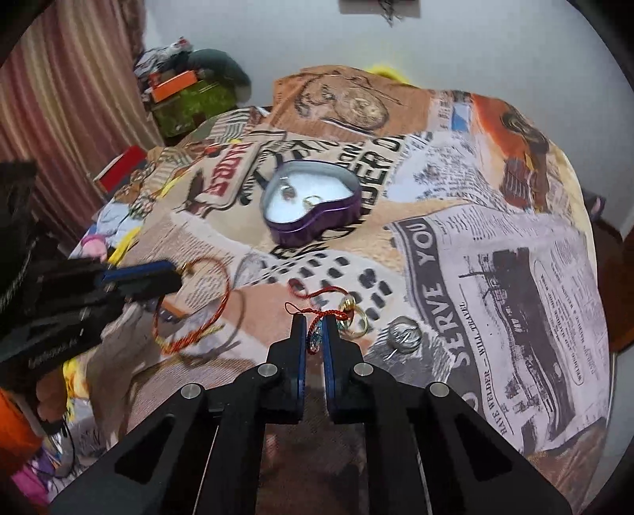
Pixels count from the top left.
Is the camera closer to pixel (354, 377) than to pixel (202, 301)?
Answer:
yep
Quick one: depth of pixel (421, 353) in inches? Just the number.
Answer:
4.9
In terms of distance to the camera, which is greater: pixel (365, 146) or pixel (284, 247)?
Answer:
pixel (365, 146)
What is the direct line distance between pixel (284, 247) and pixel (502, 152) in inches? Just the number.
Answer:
19.5
